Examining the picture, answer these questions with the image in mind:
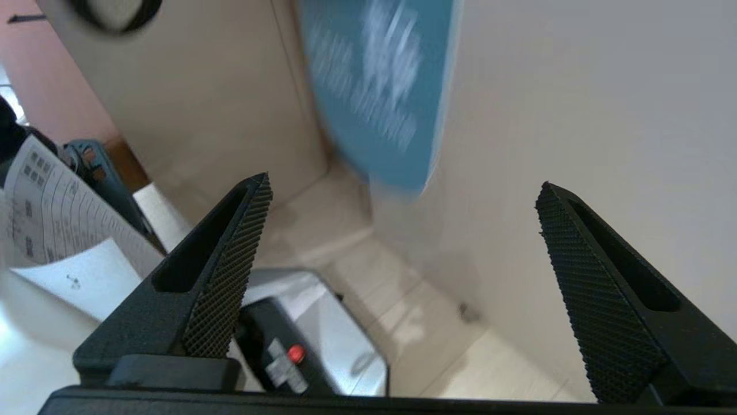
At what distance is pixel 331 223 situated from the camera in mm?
1073

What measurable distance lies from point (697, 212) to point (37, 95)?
1.184m

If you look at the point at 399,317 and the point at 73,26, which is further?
the point at 399,317

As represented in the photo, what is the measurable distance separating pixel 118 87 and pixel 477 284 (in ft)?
2.521

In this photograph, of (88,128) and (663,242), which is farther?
(88,128)

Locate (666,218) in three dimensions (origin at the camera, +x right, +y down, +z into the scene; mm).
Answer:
(284, 8, 343)

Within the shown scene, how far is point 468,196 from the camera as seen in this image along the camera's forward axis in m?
0.564

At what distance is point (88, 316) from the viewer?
23.3 cm

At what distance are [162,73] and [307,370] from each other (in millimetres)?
610

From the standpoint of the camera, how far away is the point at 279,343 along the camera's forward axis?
27.39 inches

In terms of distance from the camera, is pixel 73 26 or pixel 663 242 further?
pixel 73 26

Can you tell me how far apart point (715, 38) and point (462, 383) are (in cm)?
75.9

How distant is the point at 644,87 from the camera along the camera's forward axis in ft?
0.938

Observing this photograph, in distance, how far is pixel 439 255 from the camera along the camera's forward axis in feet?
2.595

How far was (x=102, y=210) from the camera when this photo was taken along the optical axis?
35.0 cm

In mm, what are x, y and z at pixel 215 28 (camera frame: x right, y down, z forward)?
(-290, -346, 700)

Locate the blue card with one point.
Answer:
(380, 87)

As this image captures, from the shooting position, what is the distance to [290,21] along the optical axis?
794mm
